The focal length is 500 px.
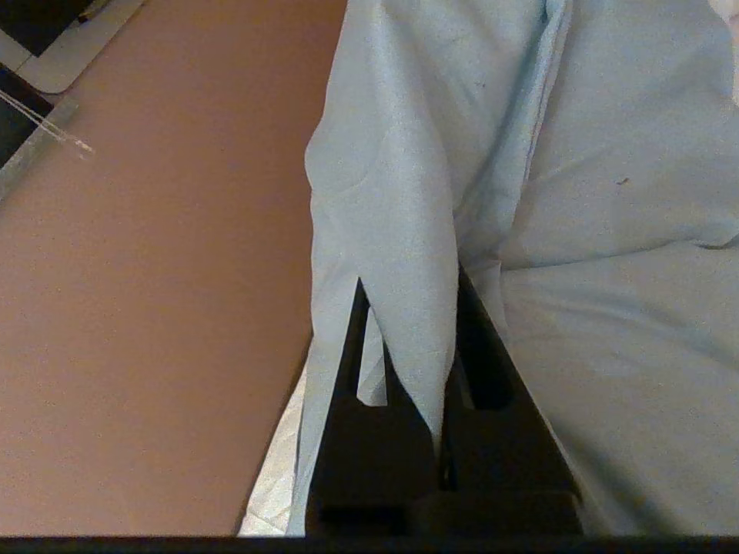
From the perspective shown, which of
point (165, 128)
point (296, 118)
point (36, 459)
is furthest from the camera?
point (296, 118)

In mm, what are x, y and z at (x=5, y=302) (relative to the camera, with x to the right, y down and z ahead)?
(-847, 60, 1148)

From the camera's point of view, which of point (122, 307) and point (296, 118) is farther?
point (296, 118)

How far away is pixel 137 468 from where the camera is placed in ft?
4.391

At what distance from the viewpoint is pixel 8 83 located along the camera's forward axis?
3.745 ft

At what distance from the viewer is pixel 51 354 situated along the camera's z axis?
47.63 inches

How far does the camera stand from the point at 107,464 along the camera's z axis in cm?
128.3

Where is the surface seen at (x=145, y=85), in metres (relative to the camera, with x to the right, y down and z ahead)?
(-0.642, -0.551, 1.418)

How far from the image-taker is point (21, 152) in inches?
46.40

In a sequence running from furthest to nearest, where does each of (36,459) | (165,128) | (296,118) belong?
(296,118) → (165,128) → (36,459)

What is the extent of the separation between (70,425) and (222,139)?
926 millimetres

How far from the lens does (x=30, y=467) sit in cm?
116.5

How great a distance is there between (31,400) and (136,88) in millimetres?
870

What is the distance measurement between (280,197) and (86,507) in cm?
107.2

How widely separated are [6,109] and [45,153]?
11.9cm

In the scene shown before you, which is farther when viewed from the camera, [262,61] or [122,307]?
[262,61]

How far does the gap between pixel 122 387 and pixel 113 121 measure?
2.358 feet

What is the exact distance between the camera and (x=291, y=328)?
173.8 cm

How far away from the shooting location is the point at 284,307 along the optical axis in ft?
5.648

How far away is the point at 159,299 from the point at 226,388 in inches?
13.60

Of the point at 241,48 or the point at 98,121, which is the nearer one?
the point at 98,121

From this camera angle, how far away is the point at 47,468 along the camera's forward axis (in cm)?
118.8

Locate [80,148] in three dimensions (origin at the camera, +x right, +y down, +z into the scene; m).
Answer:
(-0.750, -0.333, 1.283)
